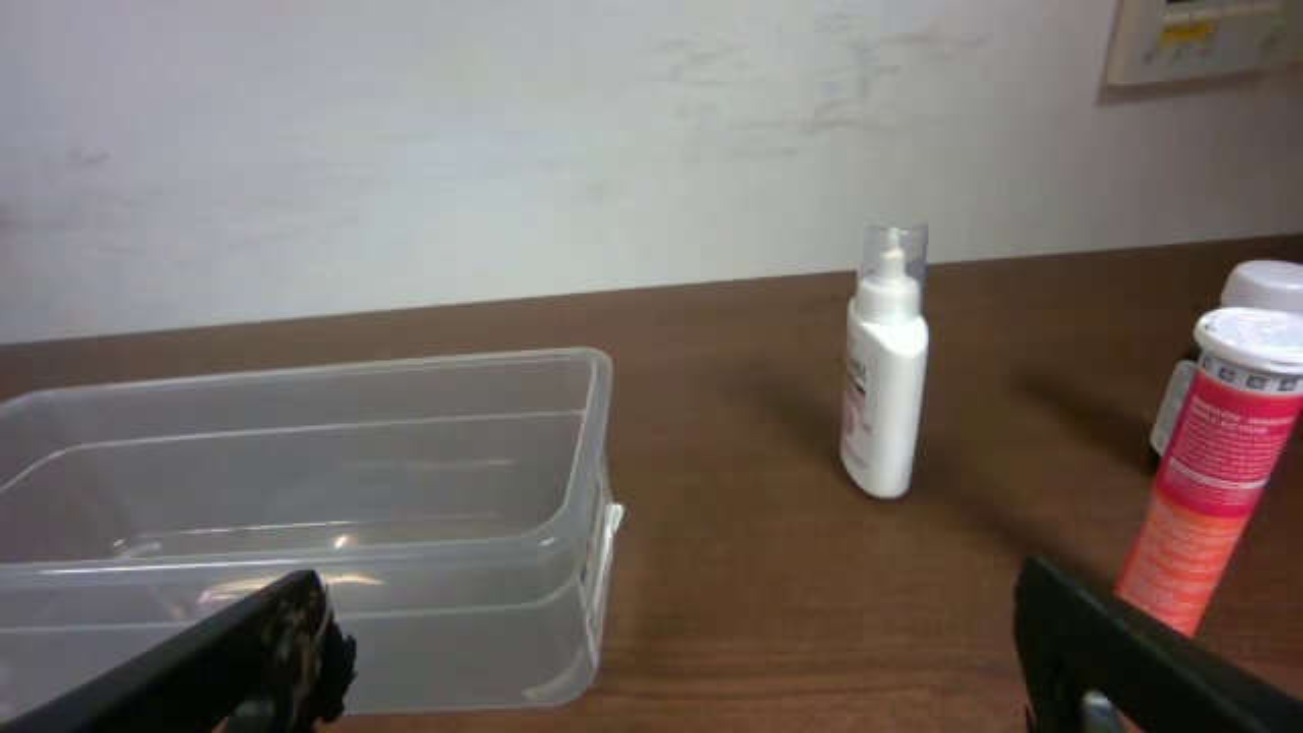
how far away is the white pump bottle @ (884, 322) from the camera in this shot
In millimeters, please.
306 mm

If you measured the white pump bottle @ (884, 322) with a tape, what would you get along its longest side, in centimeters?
13.7 cm

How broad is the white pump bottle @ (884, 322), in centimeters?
3.5 cm

